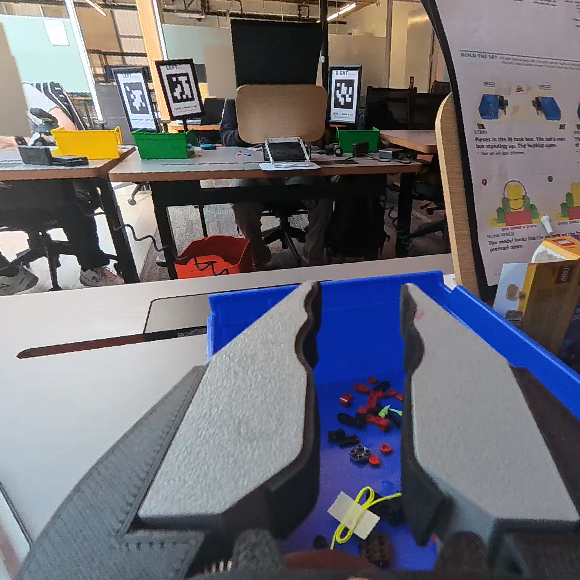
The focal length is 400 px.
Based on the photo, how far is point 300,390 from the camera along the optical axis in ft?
0.285

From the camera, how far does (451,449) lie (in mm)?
68

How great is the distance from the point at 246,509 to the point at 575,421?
0.064 m

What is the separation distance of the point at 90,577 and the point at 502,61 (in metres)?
0.506

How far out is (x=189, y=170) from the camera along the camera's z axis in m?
1.621

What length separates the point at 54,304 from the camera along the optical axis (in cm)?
59.3

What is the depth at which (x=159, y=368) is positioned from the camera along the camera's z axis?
438 millimetres

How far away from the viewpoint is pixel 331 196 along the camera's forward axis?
181.8 cm

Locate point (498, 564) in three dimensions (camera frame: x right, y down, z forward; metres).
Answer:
(0.033, 0.044, 0.056)

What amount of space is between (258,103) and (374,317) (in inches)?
56.01

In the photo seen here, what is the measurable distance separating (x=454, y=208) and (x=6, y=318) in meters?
0.543

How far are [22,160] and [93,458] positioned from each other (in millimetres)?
1698

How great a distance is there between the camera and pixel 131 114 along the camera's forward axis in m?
2.511

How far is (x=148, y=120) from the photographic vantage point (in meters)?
2.475

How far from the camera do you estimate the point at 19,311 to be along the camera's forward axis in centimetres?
58.0

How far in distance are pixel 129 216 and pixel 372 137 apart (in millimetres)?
2347

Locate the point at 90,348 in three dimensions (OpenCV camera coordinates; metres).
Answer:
(-0.209, 0.067, 0.486)

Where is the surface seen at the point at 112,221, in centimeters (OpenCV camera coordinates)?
(-73.7, -28.8, 197.2)
